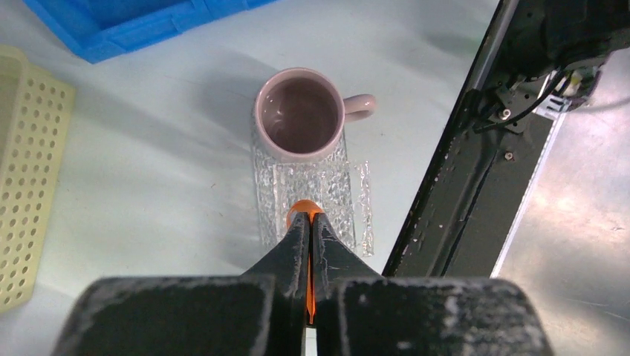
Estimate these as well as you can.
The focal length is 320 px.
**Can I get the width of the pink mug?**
~93 mm

